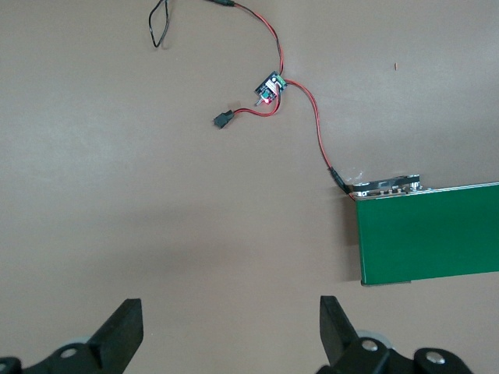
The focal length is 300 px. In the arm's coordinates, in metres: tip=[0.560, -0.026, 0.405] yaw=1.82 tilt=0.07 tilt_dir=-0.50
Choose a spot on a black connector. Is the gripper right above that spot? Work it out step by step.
Black connector: pixel (222, 118)
Spot straight below the gripper: (257, 192)
Offset right in the image: about -0.061 m
Offset up in the image: about 0.137 m
Image right, in the arm's axes = (cos(yaw), sin(yaw)) = (cos(1.82), sin(1.82)) = (-0.247, 0.969)
Image up, in the arm's axes = (-sin(yaw), cos(yaw)) = (-0.969, -0.247)
Move = offset right * image right + offset up * image up = -0.061 * (-0.247, 0.969) + 0.137 * (-0.969, -0.247) = (-0.118, -0.093) m
Goal = tip + move = (0.560, -0.026) + (-0.118, -0.093) = (0.442, -0.119) m
Length of the move = sqrt((-0.118)^2 + (-0.093)^2) = 0.150 m
Lined up (within 0.02 m)? 0.150 >= 0.02, so no
